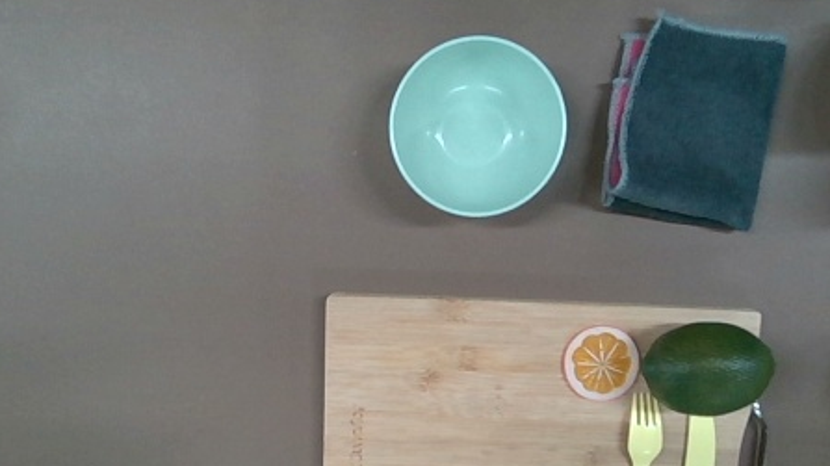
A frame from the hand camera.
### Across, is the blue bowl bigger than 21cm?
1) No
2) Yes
1

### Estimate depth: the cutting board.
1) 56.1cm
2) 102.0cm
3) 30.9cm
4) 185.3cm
1

